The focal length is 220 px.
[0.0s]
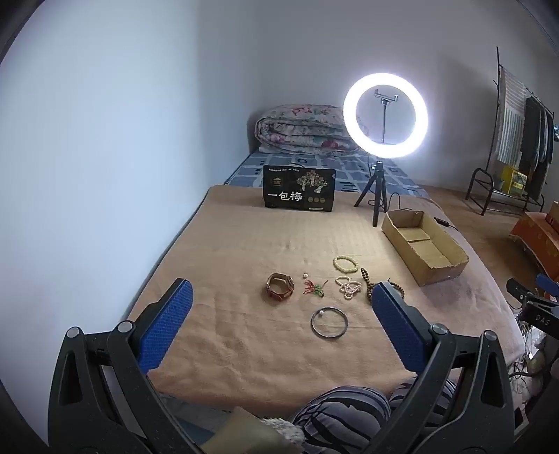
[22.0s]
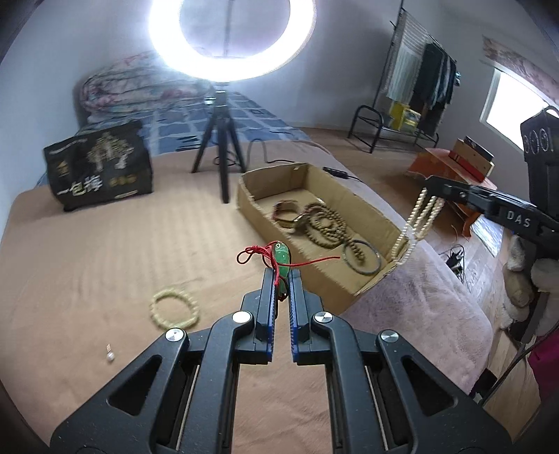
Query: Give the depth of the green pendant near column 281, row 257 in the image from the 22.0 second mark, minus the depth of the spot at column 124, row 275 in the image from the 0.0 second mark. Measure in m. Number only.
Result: -0.251
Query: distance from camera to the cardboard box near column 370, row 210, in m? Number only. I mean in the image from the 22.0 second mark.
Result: 0.349
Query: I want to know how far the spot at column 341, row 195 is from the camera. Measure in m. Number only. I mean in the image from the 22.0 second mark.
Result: 0.388
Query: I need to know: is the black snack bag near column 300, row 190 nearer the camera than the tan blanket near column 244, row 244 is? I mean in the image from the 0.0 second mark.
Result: no
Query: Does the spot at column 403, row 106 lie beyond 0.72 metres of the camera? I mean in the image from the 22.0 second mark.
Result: yes
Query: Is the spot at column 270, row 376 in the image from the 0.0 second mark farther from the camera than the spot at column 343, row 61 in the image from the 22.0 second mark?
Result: no
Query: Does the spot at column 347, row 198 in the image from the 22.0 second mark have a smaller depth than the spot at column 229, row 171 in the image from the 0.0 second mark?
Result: yes
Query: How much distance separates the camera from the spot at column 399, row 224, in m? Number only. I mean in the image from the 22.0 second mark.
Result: 0.447
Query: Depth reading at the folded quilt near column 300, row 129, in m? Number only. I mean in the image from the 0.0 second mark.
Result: 1.291
